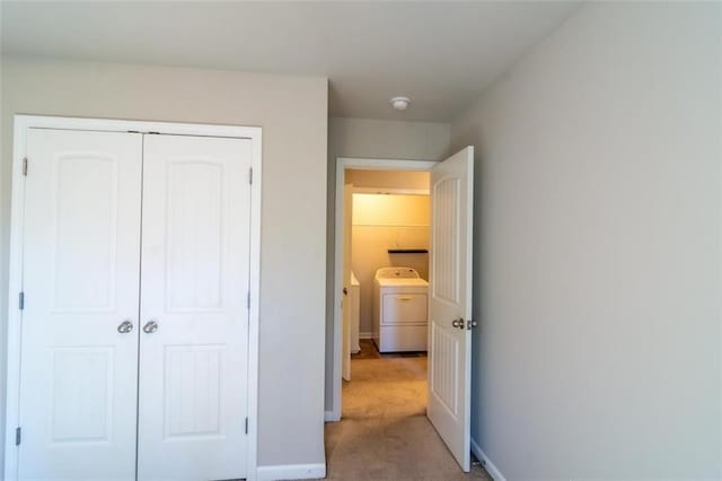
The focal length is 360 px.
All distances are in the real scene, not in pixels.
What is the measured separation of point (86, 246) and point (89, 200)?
0.26 meters

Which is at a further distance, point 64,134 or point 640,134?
point 64,134

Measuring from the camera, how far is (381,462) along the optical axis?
2.28 meters

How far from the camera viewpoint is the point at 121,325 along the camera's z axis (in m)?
1.99

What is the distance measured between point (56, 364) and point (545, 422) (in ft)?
8.39

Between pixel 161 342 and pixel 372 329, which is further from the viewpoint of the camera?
pixel 372 329

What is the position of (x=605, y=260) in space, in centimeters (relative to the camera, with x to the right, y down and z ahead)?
(92, 7, 134)

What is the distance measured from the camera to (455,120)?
2812mm

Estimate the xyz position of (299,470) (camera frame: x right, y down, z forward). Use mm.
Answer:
(-362, 1350, 2100)

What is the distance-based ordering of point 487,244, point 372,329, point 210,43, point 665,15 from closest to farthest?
1. point 665,15
2. point 210,43
3. point 487,244
4. point 372,329

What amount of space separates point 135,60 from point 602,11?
2.24 meters

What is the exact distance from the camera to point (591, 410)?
1407 millimetres

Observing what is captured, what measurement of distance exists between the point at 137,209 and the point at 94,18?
92cm

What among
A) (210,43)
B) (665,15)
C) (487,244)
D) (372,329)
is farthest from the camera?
(372,329)

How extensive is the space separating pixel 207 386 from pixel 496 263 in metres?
1.86

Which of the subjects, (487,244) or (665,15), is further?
(487,244)

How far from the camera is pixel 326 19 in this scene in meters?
1.58

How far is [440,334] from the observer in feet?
8.57

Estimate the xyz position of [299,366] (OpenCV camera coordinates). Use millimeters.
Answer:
(-364, 745, 2113)

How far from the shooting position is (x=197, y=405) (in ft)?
6.77

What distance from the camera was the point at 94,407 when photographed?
1979mm

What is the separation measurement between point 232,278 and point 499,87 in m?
1.94

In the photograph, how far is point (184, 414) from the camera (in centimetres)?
205
